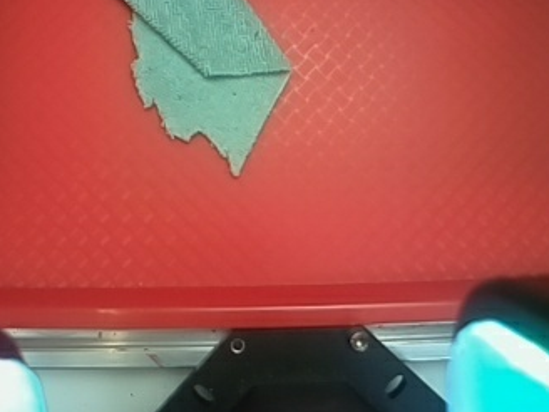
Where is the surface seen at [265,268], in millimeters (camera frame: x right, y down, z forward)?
(-5, 33, 292)

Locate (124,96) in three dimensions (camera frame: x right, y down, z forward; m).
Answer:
(-0.080, -0.058, 0.288)

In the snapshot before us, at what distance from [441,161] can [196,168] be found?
13.0 centimetres

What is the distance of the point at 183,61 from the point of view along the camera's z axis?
0.944 feet

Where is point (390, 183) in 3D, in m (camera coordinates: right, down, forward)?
(0.062, -0.012, 0.296)

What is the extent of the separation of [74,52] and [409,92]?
0.18 meters

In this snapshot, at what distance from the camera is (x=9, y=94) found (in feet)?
0.94

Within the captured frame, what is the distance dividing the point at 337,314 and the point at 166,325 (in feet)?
0.28

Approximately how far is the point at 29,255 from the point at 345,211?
6.59 inches

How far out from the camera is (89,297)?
11.09 inches

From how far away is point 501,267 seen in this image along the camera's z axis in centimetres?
29.9

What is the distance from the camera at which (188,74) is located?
0.29 meters

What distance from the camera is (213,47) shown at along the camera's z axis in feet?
0.94

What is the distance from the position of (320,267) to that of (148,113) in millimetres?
122

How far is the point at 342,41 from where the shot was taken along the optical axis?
0.967 feet

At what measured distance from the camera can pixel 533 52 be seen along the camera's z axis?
30.1cm

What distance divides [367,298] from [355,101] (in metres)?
0.10

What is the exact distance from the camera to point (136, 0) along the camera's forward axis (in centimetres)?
28.5
